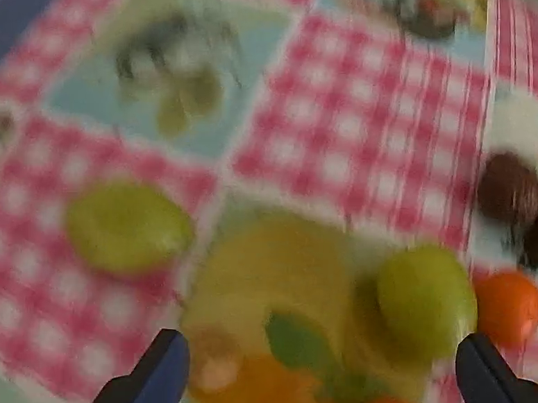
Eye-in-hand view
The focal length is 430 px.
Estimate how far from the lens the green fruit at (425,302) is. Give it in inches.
Around 6.2in.
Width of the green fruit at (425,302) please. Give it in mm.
Around 39mm.
